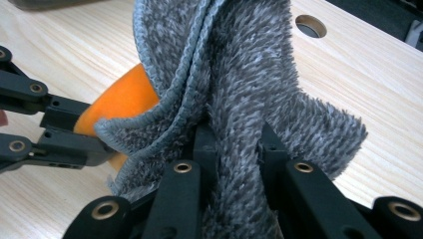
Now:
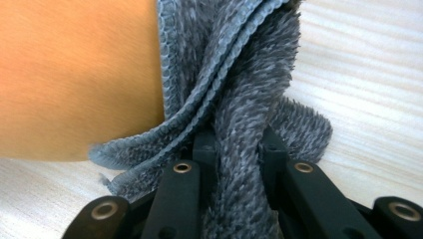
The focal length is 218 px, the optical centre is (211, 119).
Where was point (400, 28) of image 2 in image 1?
[394, 154]
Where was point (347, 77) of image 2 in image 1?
[361, 182]
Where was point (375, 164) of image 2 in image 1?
out of view
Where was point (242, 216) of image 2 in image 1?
moved
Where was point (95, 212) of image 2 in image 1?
on the gripper
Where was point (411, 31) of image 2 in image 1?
[400, 158]
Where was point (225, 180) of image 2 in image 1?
moved
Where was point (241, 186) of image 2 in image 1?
moved
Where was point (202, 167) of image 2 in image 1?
on the gripper
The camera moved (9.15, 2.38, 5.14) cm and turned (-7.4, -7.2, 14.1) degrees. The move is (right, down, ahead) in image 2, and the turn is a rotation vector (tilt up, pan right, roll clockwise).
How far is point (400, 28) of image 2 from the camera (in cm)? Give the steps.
In image 1: (394, 154)
Lens distortion: small
With the camera's turn undone = (394, 154) rotated by (7.4, 7.2, -14.1) degrees = (447, 73)
Parallax in x = 447 - 400 = 47 px
Pixels from centre = 447 - 211 = 236 px
Depth = (focal length * move right - pixels from centre * move ahead) / parallax = (218 * 9.15 - 236 * 5.14) / 47 = (1994.7 - 1213.04) / 47 = 781.66 / 47 = 16.6 cm
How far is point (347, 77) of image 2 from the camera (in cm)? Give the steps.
In image 1: (361, 182)
Lens distortion: small
With the camera's turn undone = (361, 182) rotated by (7.4, 7.2, -14.1) degrees = (411, 113)
Parallax in x = 411 - 347 = 64 px
Pixels from centre = 411 - 211 = 200 px
Depth = (focal length * move right - pixels from centre * move ahead) / parallax = (218 * 9.15 - 200 * 5.14) / 64 = (1994.7 - 1028) / 64 = 966.7 / 64 = 15.1 cm
